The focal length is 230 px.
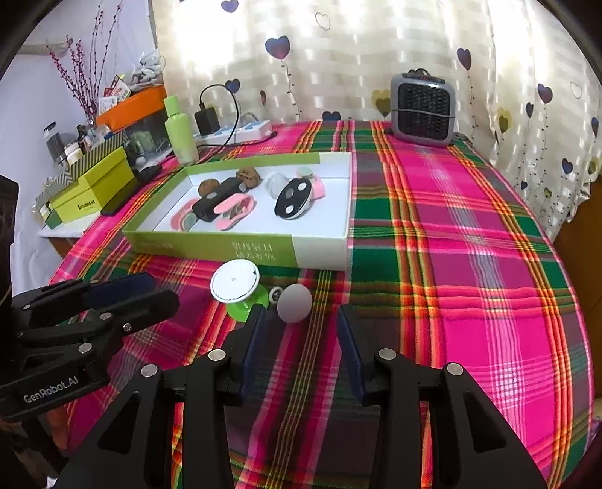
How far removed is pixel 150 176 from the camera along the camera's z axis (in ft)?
1.282

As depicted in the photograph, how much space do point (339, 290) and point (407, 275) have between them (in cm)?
5.4

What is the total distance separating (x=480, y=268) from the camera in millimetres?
151

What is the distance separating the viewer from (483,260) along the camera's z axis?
0.510 feet

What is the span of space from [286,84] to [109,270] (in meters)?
0.542

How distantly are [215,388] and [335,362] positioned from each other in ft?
0.276

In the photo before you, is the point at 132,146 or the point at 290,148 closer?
the point at 290,148

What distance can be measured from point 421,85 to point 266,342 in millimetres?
416

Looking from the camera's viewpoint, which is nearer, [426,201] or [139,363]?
[139,363]

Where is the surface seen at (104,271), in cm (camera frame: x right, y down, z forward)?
(-25.2, 2.4, 22.0)

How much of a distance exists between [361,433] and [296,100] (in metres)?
0.624

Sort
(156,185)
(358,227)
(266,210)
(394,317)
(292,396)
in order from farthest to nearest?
(156,185) > (266,210) > (358,227) > (394,317) > (292,396)

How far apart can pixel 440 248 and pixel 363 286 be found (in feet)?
0.269

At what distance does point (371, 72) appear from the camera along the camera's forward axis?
40.8 cm

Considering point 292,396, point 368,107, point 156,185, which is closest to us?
point 292,396

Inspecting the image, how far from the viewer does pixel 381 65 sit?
1.262 ft

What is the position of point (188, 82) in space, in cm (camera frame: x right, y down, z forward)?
(-32.5, -49.9, 48.6)

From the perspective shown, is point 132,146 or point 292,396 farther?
point 132,146

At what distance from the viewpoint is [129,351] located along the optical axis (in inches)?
5.58

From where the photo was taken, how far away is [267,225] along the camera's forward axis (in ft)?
0.741

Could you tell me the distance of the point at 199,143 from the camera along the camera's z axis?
469mm

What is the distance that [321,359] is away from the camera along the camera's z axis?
5.09 inches

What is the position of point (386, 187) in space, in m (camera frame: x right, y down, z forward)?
(0.101, -0.074, 0.246)
